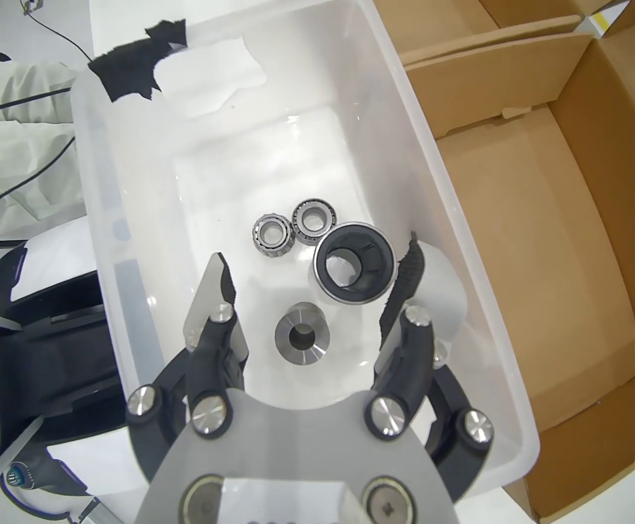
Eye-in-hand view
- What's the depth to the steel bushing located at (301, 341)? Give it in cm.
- 16.4 cm.
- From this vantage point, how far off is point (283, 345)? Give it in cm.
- 16.3 cm.
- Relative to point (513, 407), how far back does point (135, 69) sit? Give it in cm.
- 3.9 cm.
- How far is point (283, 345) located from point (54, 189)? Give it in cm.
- 59.6 cm.
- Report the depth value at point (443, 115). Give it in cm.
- 19.7 cm.
